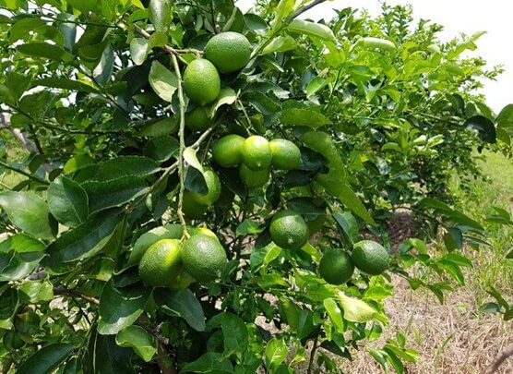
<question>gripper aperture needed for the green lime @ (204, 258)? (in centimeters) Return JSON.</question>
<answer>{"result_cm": 4.6}</answer>
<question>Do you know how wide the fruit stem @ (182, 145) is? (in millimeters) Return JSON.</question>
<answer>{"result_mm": 4}</answer>
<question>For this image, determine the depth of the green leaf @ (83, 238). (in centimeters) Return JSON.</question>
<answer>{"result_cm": 84.8}</answer>
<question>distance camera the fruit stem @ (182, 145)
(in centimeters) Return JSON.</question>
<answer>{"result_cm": 87.2}</answer>
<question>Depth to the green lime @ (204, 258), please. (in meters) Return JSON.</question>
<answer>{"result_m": 0.828}</answer>
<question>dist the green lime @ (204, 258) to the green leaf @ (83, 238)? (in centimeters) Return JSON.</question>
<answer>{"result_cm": 14.0}</answer>
